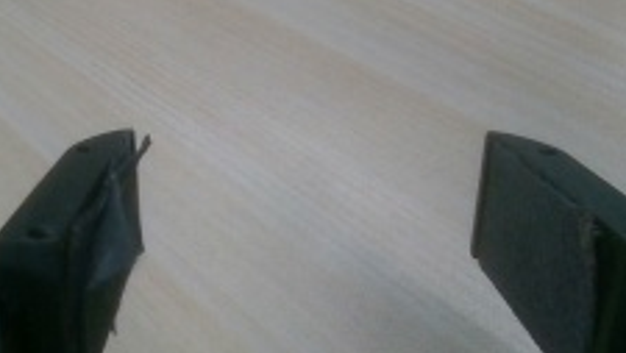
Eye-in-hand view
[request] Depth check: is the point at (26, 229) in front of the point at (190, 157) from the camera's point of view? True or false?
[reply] True
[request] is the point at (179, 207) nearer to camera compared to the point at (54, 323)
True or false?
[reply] False
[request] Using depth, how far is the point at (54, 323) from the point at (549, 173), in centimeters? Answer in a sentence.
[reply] Measured in 3D, the distance from the point at (54, 323) to the point at (549, 173) is 6.7 cm.
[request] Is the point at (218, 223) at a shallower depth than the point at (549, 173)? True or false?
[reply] False
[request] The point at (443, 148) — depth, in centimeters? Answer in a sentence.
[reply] The distance from the camera to the point at (443, 148) comes out to 16.2 cm.
